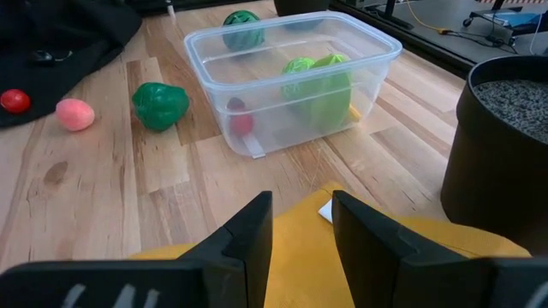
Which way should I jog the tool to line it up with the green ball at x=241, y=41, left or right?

left

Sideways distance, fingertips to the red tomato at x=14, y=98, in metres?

0.294 m left

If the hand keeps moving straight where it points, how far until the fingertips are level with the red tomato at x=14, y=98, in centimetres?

20.6 cm

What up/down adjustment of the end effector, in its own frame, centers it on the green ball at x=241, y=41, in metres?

0.064 m up

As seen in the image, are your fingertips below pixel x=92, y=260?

no

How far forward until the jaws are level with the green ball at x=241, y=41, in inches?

8.6 in

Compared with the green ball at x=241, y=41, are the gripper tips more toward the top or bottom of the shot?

bottom

